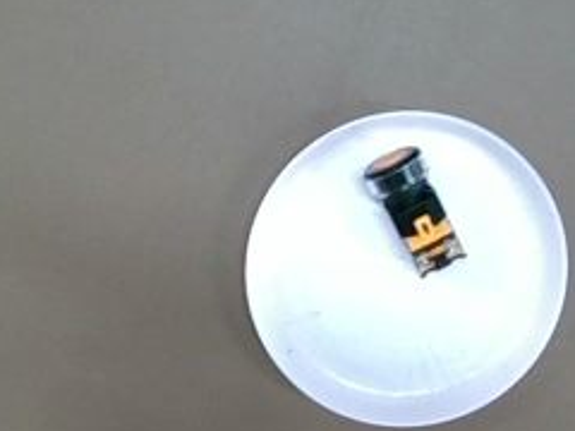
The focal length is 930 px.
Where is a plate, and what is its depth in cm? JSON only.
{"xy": [394, 345], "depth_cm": 55.7}
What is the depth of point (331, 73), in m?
0.532
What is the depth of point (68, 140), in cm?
54.6
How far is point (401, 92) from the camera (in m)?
0.532
